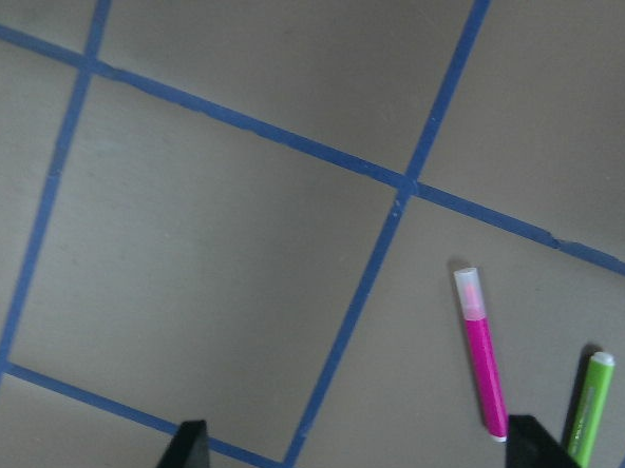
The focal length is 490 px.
How far must I push the gripper forward so the fingertips line up with the pink pen near <467, 278> (meters)? Answer in a sentence.
The pink pen near <467, 278> is 0.19 meters ahead.
Tool tip moves 0.1 meters along its heading. Still short of the green pen near <601, 364> afterwards? (yes/no)
Yes
In the photo, does the pink pen near <467, 278> appear to the left of the hand? (yes/no)
No
how much left or right till im lined up with the green pen near <601, 364>
Give it in meters. Tell me briefly.
From here, 0.19 meters right.
